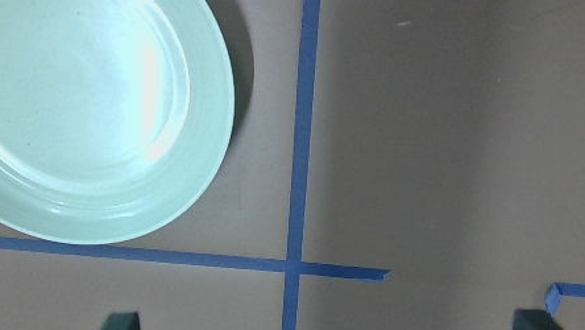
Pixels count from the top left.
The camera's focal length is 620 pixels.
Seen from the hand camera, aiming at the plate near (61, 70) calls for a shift up.
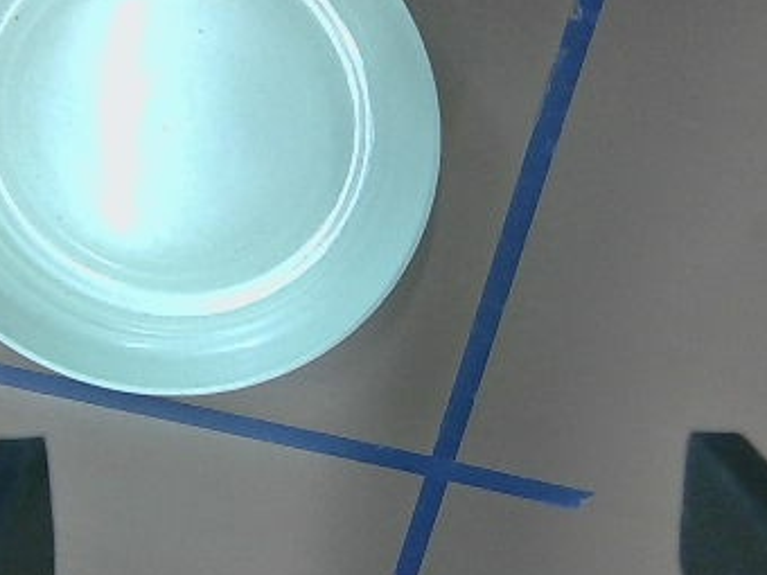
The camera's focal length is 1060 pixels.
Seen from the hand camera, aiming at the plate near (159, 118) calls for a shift up.
